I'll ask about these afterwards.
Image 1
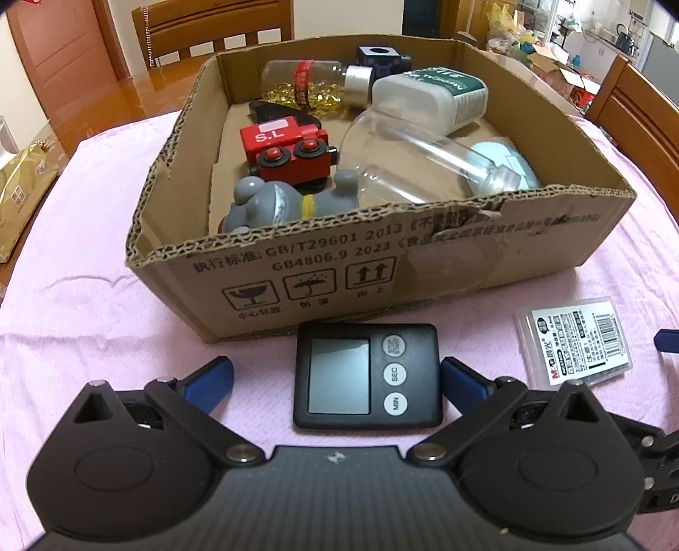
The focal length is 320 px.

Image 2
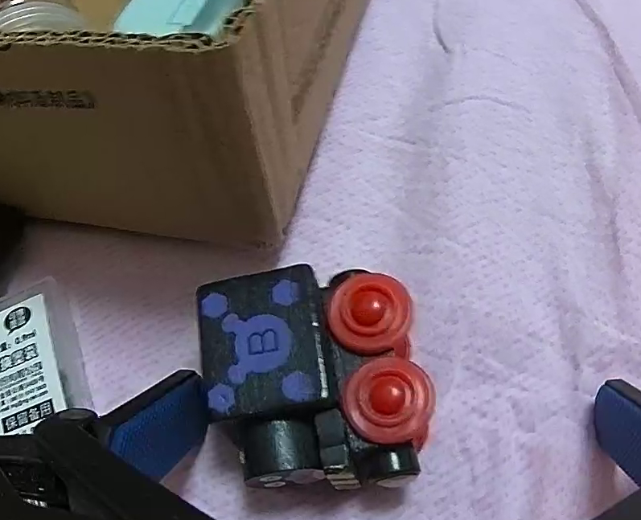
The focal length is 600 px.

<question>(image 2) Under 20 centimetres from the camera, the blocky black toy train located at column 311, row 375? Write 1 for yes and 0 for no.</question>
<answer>1</answer>
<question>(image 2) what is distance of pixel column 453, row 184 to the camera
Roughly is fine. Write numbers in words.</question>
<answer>eighteen centimetres</answer>
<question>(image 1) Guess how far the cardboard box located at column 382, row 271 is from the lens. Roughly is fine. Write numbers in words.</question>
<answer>twelve centimetres</answer>
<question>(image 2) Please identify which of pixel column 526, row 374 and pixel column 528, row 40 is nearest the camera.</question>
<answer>pixel column 526, row 374</answer>
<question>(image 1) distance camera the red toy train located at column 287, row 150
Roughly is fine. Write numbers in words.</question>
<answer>sixteen centimetres</answer>
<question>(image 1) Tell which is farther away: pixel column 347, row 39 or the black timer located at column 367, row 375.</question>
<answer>pixel column 347, row 39</answer>
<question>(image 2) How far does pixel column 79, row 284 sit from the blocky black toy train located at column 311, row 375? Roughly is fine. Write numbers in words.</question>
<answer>nine centimetres</answer>
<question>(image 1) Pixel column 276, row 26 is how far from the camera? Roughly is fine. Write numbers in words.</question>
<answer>fifty-four centimetres</answer>
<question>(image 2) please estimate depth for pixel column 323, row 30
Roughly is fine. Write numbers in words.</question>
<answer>seventeen centimetres</answer>
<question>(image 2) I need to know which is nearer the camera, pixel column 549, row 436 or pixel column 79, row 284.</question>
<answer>pixel column 549, row 436</answer>
